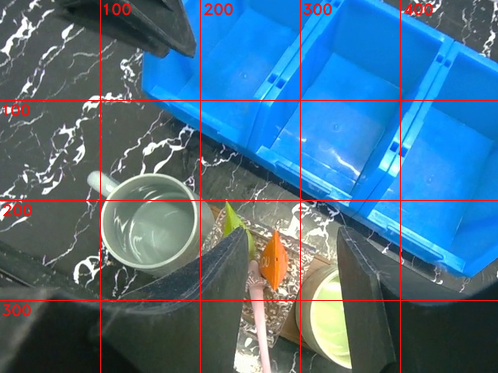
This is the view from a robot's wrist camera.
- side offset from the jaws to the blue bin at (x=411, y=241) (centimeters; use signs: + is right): 14.3
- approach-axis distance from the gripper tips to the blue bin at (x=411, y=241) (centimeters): 12.4
